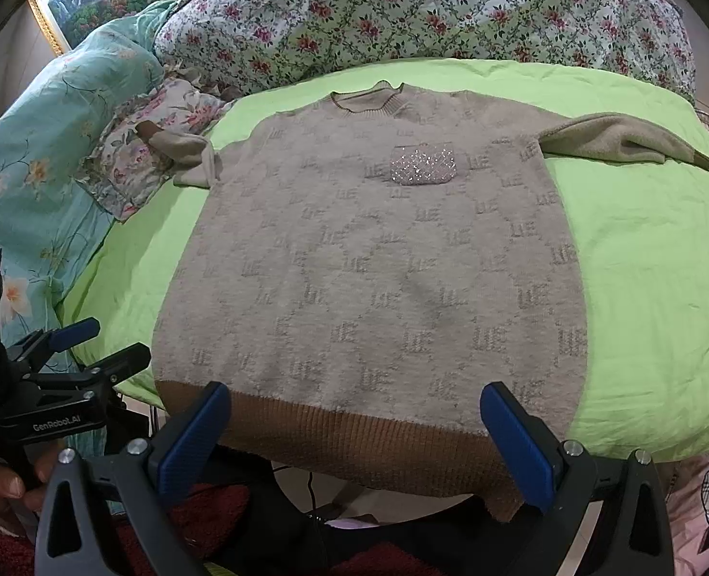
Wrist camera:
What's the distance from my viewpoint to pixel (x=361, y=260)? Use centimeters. 25.7 cm
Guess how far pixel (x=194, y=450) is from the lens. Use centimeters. 7.1 cm
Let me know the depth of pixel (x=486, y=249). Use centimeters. 21.8 cm
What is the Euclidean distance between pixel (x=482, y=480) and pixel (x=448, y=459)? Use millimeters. 27 mm
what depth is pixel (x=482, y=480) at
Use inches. 5.5 in
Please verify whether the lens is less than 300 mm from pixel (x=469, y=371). Yes
